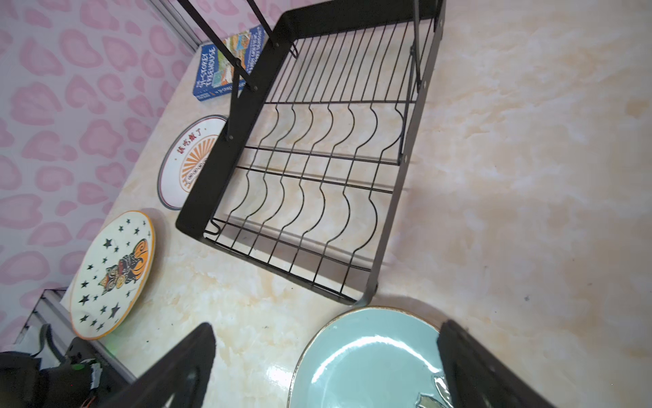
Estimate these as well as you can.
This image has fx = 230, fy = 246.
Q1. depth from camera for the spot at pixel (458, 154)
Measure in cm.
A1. 28.3 cm.

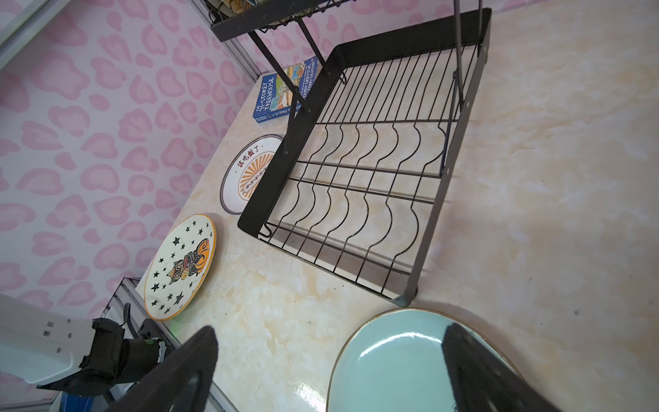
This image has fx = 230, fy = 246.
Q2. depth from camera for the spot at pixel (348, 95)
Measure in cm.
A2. 49.5 cm.

